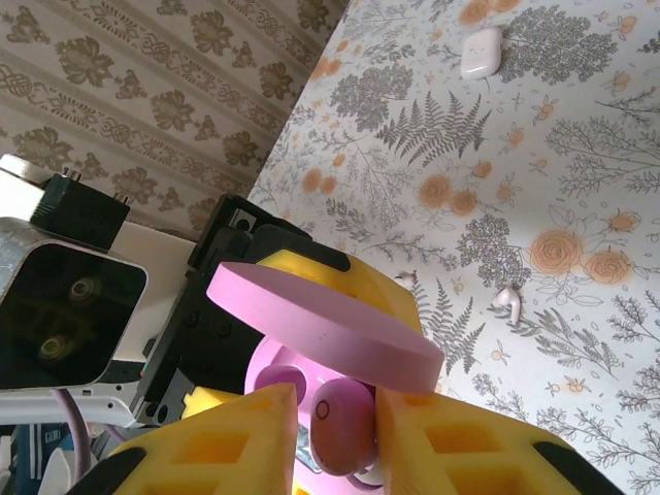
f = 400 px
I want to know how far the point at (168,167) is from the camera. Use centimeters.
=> 69.4 centimeters
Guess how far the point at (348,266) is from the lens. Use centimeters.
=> 12.6 centimeters
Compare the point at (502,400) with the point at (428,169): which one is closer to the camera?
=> The point at (502,400)
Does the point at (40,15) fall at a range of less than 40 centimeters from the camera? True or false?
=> False
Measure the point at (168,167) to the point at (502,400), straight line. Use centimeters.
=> 61.7 centimeters
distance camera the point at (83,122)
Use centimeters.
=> 59.5 centimeters
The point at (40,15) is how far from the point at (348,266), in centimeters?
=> 63.7 centimeters
